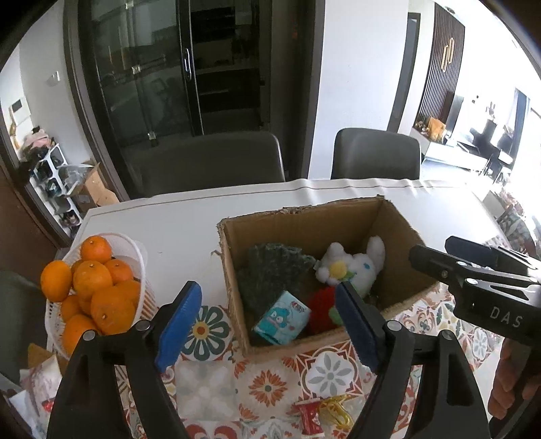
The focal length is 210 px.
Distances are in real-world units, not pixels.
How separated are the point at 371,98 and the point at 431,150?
57.64 inches

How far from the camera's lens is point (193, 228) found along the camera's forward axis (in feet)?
1.379

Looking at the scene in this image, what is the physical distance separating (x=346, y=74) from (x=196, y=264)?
1.303 meters

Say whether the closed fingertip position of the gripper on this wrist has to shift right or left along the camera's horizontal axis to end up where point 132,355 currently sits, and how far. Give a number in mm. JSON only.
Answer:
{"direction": "left", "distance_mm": 52}

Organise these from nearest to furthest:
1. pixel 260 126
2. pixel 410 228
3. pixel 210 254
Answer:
pixel 410 228
pixel 210 254
pixel 260 126

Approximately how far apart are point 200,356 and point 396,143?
2.511 feet

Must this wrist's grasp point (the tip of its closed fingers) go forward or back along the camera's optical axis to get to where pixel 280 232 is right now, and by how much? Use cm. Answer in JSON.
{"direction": "forward", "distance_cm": 12.7}

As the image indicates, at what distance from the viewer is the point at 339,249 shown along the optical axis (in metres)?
0.285

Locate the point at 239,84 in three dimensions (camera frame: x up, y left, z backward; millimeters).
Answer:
(2052, 408, -2399)

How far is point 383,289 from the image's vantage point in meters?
0.290

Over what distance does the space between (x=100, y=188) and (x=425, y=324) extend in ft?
6.160

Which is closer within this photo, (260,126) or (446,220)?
(446,220)

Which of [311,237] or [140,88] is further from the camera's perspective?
[140,88]

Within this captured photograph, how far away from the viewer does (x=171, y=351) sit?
0.074m

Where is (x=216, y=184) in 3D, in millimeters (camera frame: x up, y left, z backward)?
(115, 131, -504)

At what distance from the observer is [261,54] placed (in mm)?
992

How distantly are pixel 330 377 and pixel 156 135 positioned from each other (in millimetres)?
1550

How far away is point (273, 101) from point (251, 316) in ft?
4.669

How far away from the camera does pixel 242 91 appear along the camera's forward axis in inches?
97.46

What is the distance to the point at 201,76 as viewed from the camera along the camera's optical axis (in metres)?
2.212

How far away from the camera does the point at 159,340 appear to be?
68 millimetres

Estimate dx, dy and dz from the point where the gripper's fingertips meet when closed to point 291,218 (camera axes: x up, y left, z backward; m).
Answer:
(0.048, -0.028, -0.115)

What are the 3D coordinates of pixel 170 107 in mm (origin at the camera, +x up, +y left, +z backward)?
(782, 621, -1056)

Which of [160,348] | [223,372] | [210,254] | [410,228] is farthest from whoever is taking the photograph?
[210,254]

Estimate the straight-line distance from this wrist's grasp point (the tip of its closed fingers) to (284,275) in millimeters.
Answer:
142

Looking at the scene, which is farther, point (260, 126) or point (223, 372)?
point (260, 126)

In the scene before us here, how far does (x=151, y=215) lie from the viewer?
446 millimetres
